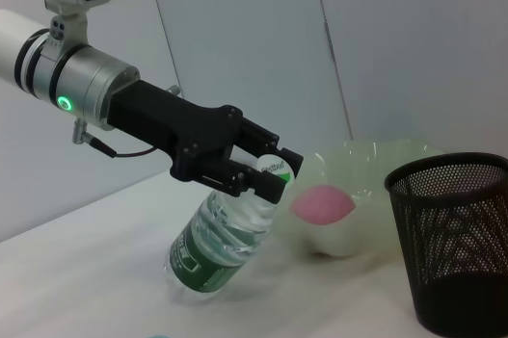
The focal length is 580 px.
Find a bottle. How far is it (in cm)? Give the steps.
Position in the image: (227, 228)
Edge pixels: (188, 224), (243, 264)
Span in the image = √((243 - 188)² + (264 - 224)²) = 68 px
True span ≈ 5.8 cm
Distance = focal length × true span / span in the image = 580 × 5.8 / 68 = 49.5 cm
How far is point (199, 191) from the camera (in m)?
0.862
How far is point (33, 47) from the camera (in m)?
0.444
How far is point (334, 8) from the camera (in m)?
0.670
